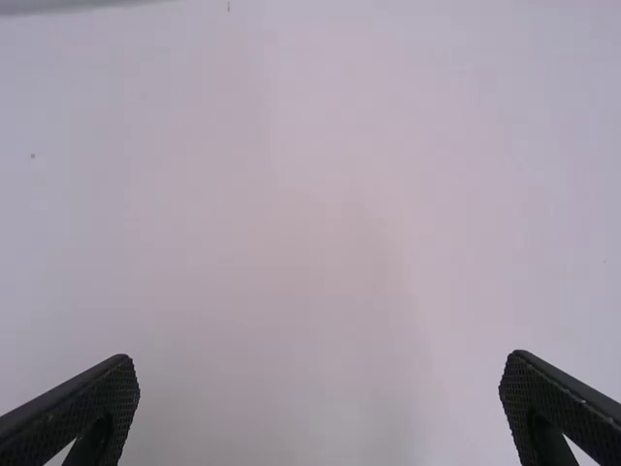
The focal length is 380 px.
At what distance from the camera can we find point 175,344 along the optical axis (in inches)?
5.92

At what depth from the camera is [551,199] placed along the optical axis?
0.662 ft

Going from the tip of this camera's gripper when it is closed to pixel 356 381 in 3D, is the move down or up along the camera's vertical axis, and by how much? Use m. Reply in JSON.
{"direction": "down", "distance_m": 0.022}

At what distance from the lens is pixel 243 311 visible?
0.16m

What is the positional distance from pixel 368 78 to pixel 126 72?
14.9 cm

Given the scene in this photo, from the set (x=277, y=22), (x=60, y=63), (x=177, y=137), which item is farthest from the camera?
(x=277, y=22)

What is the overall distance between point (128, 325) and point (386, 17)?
268 mm

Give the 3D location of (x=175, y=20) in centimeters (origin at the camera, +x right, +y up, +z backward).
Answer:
(-9.9, 14.9, -25.9)

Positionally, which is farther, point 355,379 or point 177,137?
point 177,137

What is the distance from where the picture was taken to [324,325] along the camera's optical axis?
6.24 inches

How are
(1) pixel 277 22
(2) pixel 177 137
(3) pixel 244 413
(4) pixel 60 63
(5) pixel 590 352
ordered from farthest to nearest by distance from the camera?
(1) pixel 277 22, (4) pixel 60 63, (2) pixel 177 137, (5) pixel 590 352, (3) pixel 244 413

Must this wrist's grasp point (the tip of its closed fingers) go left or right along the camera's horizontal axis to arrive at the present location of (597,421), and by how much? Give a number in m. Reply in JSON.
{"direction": "right", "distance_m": 0.047}

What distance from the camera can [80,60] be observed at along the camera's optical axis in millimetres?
231

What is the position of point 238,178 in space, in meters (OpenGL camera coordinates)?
(-0.041, 0.030, -0.194)

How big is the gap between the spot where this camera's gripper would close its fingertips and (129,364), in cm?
4.7

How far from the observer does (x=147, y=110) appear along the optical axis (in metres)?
0.21

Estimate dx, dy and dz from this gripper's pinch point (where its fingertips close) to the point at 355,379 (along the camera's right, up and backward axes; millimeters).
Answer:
(14, -22, -54)

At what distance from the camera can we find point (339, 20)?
0.896 ft

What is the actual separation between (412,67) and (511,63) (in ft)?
0.24

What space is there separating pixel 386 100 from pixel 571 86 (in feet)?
0.43

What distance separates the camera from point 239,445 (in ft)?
0.44

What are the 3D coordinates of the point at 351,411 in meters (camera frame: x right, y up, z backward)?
(0.012, -0.066, -0.143)

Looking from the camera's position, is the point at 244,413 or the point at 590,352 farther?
the point at 590,352

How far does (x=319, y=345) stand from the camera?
0.15 m

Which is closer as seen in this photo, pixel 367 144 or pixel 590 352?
pixel 590 352

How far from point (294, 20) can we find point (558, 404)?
0.28 m

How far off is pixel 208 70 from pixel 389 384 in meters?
0.21
